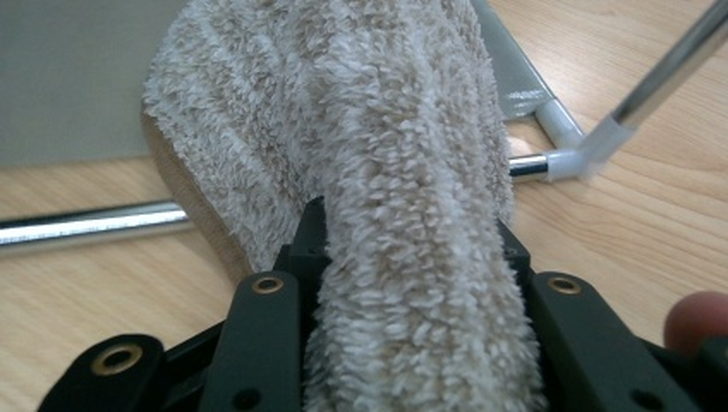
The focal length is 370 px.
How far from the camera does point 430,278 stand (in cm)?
6.5

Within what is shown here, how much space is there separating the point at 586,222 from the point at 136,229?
0.509 feet

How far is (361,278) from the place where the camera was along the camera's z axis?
68 mm

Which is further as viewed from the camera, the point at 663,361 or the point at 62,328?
the point at 62,328

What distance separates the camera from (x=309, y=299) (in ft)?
0.249

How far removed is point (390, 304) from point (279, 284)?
0.076ft

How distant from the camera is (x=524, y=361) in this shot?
0.063m

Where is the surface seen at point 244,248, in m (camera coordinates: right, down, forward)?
(-0.030, 0.011, 0.093)

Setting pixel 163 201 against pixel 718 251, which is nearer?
pixel 163 201

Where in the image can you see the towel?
(378, 129)

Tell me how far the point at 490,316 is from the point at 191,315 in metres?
0.080

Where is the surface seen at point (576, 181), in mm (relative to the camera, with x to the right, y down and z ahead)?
(86, -10, 150)

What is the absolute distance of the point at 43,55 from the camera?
14.4cm

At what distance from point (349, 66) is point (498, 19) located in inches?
6.29

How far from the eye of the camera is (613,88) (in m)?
0.188

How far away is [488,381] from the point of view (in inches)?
2.30

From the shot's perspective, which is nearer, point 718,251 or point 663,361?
point 663,361

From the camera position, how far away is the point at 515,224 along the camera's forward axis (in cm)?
13.5
